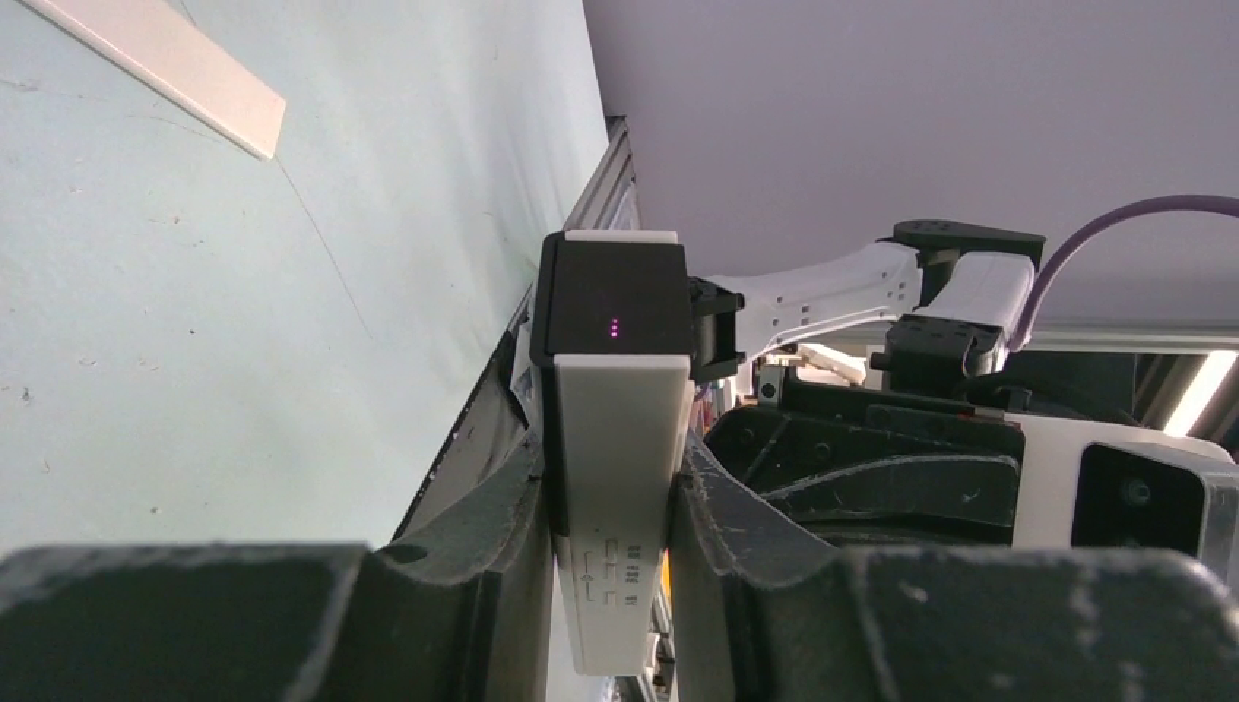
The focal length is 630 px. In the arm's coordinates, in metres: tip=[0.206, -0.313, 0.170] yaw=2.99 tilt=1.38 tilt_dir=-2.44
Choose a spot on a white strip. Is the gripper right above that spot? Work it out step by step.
White strip: pixel (135, 29)
Going straight down, the gripper lands at: (110, 409)
Offset right in the picture ≈ 0.009 m
Offset up in the picture ≈ 0.121 m
Picture right, in the arm's axes = (cos(yaw), sin(yaw)) = (cos(2.99), sin(2.99)) = (-0.989, 0.151)
Picture up, in the arm's axes = (-sin(yaw), cos(yaw)) = (-0.151, -0.989)
Move = offset right · picture right + offset up · picture up = 0.009 · (-0.989, 0.151) + 0.121 · (-0.151, -0.989) = (-0.027, -0.118) m
Target = tip + move = (0.206, -0.313) + (-0.027, -0.118) = (0.179, -0.431) m
Length of the move = √((-0.027)² + (-0.118)²) = 0.121 m
Lined up (within 0.02 m)? 0.121 ≥ 0.02, so no
